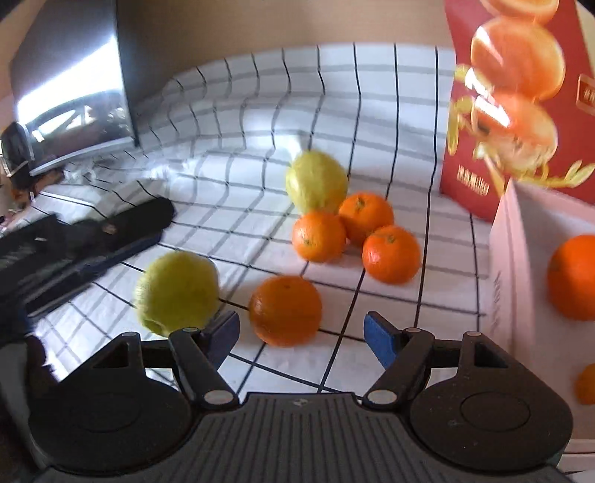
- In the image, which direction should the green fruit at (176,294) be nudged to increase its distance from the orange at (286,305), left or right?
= left
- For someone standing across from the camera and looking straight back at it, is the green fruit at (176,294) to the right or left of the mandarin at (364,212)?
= right
